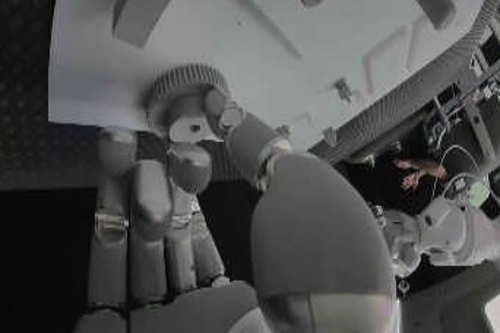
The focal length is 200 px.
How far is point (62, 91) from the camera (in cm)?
8.7
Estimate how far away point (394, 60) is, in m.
0.167
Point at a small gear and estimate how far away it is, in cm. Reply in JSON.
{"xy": [190, 79], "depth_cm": 11.1}
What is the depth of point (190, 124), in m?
0.131
